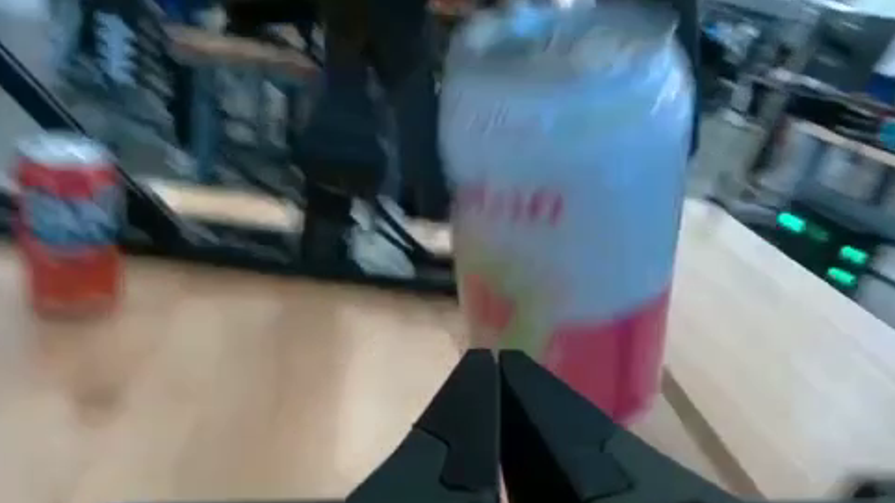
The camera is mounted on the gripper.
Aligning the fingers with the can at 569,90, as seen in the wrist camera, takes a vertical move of 4.8 cm up.
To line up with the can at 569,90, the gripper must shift right.
